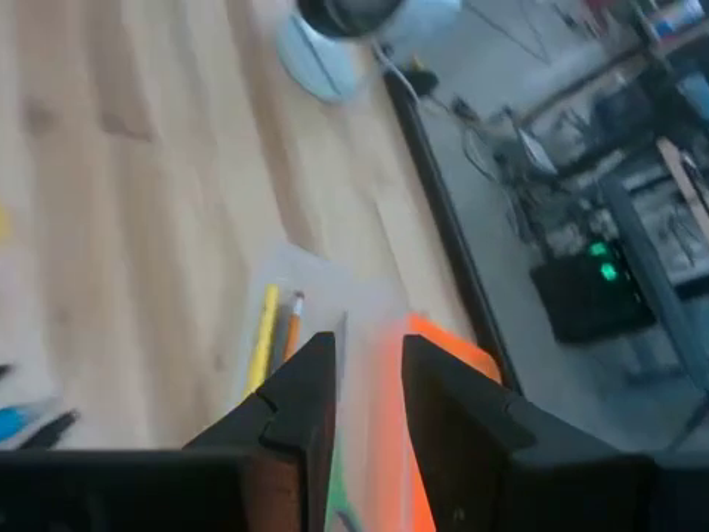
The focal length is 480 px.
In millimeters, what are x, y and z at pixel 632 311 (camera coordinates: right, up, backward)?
(1397, -227, -2493)

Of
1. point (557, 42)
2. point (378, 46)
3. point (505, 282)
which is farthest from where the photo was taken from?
point (557, 42)

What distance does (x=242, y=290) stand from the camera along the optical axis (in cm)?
32.9

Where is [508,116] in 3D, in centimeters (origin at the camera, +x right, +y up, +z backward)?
(100.5, 98.1, -321.3)

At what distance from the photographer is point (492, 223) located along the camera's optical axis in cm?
271.8

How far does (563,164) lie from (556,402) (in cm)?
173.2

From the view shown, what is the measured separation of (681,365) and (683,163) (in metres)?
1.124

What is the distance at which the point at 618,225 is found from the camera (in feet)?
8.775

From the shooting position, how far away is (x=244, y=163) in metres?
0.376

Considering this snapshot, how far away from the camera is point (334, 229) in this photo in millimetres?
423

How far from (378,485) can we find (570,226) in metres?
3.109

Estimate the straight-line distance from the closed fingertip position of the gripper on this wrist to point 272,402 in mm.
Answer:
42

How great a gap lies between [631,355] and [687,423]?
0.869m

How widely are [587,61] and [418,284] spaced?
16.785ft

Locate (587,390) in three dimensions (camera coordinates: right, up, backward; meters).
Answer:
(1.296, -0.699, -2.754)

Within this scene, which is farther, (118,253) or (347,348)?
(347,348)

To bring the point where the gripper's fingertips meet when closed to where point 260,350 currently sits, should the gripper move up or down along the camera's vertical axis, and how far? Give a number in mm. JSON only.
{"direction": "down", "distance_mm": 36}

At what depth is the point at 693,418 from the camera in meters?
3.339

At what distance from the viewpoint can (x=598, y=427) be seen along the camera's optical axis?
2.682 metres

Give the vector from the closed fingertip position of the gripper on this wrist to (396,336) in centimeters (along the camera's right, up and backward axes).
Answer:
(2.9, -3.6, -27.4)

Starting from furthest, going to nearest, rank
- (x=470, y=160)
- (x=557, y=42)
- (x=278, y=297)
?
(x=557, y=42), (x=470, y=160), (x=278, y=297)

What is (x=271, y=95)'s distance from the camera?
0.433 meters

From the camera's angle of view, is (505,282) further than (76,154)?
Yes

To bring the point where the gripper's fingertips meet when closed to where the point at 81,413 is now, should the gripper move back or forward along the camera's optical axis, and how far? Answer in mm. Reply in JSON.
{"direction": "forward", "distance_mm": 121}

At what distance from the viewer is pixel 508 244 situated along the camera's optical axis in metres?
2.765

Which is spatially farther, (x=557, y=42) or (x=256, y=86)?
(x=557, y=42)

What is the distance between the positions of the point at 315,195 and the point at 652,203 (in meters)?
3.081
